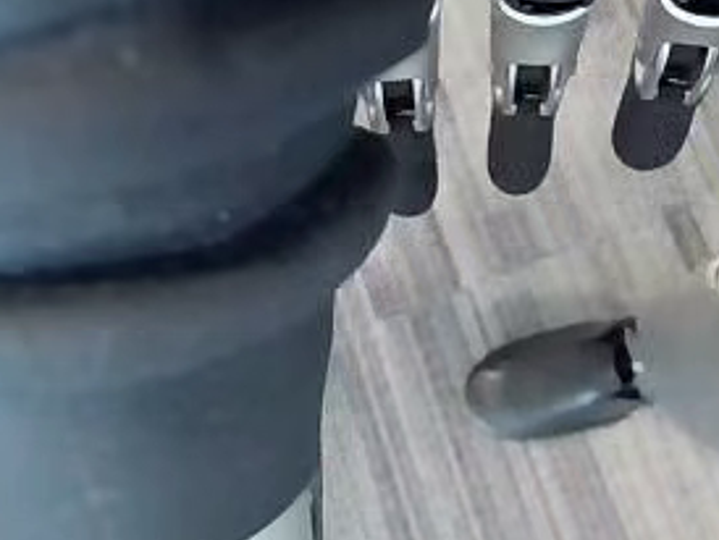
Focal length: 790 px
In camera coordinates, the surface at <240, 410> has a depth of 65 mm.
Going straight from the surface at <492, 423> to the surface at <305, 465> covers 452 mm.
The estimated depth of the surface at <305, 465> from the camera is 75 mm.
